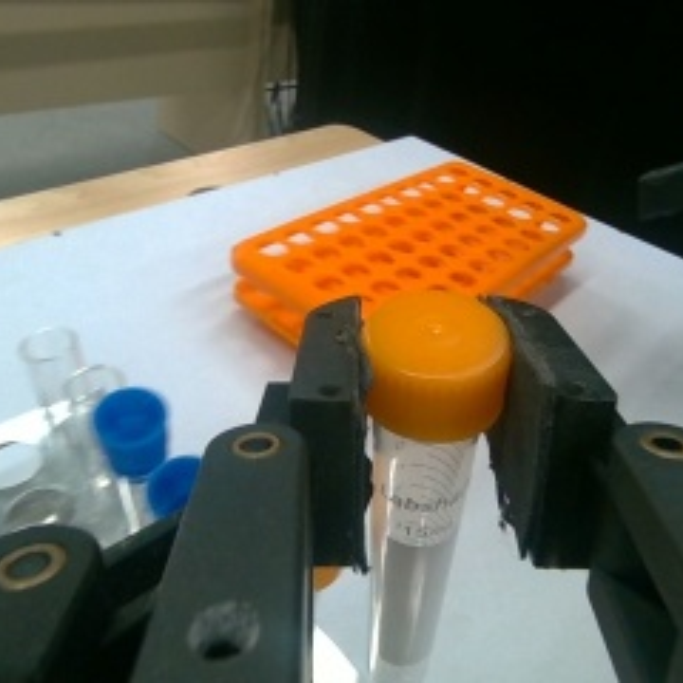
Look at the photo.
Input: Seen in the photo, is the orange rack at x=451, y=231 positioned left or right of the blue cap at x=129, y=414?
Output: Right
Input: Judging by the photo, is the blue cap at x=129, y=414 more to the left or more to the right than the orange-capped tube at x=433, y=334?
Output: Left
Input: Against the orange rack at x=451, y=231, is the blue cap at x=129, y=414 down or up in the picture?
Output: Down
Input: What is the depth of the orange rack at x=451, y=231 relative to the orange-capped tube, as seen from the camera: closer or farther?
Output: Farther
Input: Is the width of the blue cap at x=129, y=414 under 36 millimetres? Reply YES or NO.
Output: YES
